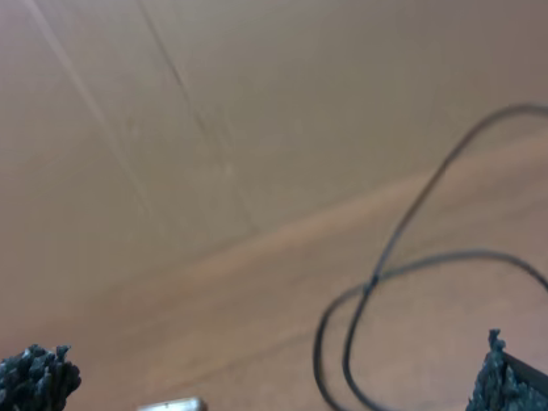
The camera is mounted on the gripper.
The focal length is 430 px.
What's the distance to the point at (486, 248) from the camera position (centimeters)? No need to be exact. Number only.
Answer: 40
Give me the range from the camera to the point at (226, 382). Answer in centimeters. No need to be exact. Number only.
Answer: 39
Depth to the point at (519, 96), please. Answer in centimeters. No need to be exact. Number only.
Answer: 54
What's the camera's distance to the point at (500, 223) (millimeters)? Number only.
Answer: 421
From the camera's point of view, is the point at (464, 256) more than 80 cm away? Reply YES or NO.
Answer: NO
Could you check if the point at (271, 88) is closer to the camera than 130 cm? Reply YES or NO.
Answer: YES
